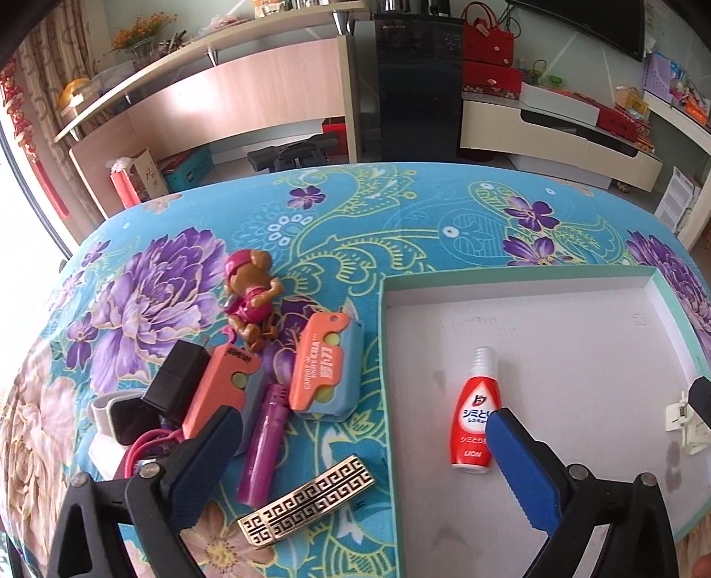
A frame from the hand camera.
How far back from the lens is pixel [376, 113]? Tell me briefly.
The distance between the lens and pixel [376, 113] is 1.206 m.
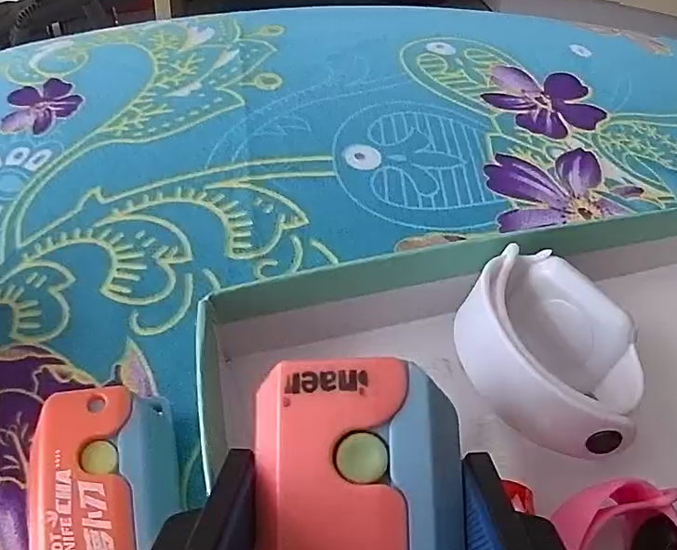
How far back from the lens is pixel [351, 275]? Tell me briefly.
The distance between the lens and pixel [351, 275] is 0.159 m.
